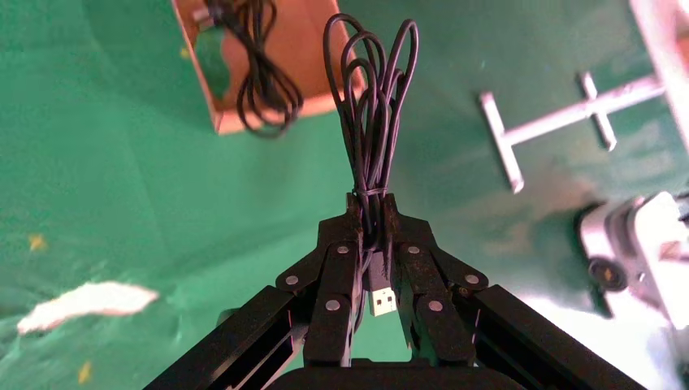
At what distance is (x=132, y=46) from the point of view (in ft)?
1.25

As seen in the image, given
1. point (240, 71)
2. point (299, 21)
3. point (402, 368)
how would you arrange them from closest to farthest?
point (402, 368) < point (240, 71) < point (299, 21)

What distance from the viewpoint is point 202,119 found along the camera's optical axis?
401 mm

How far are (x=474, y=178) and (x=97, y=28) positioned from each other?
0.53 metres

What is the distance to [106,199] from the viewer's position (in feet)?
1.14

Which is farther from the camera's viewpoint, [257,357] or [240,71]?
[240,71]

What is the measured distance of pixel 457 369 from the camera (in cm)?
6.6

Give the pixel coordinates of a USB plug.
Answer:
[382,299]

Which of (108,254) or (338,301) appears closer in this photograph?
(338,301)

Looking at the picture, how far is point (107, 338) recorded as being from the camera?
1.074 feet

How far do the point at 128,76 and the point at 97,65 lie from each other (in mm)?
29

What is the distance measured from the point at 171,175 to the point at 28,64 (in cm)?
16.4

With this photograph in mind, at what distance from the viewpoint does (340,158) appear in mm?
470

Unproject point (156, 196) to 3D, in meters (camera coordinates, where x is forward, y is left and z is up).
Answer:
(0.367, 0.198, 0.003)

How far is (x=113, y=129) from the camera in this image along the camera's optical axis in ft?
1.18

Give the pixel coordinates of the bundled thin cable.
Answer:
[374, 97]

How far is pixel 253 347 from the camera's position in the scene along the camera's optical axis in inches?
3.24

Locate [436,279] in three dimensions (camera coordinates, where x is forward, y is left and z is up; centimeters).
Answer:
(9.8, -2.5, -2.3)

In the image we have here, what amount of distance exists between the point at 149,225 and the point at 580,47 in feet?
2.98
